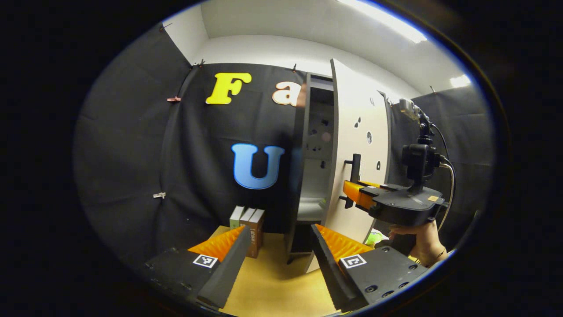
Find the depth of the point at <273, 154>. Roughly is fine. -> ~92 cm.
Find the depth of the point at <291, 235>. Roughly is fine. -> ~48 cm.
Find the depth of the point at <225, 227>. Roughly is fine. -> ~81 cm.
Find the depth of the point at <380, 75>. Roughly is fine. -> ~107 cm.
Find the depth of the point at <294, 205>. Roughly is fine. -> ~48 cm.
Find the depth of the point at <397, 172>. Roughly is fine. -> ~80 cm.
